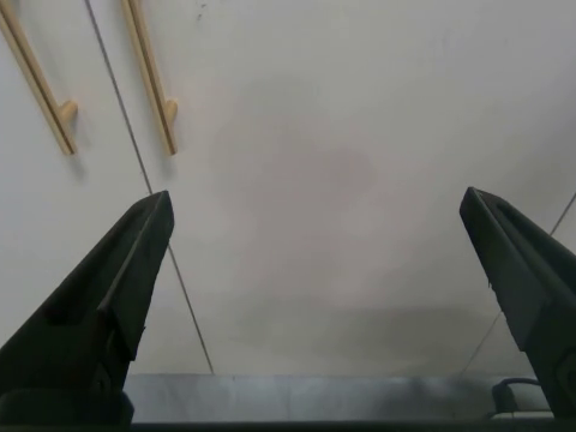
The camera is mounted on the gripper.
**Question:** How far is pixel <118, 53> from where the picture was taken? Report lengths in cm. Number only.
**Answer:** 27.1

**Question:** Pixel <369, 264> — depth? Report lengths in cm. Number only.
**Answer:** 43.5

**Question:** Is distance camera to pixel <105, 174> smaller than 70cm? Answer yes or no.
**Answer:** yes

